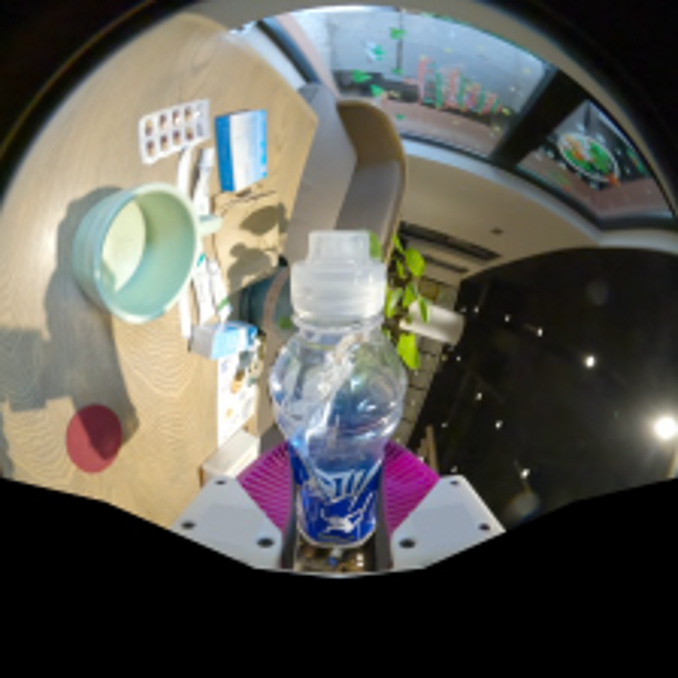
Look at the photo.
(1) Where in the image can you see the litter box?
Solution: I don't see any litter box in this image.
(2) Find a pale green cup and give the pixel.
Solution: (140, 249)
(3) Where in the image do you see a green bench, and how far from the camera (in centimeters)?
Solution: No green bench in view, so I can't say.
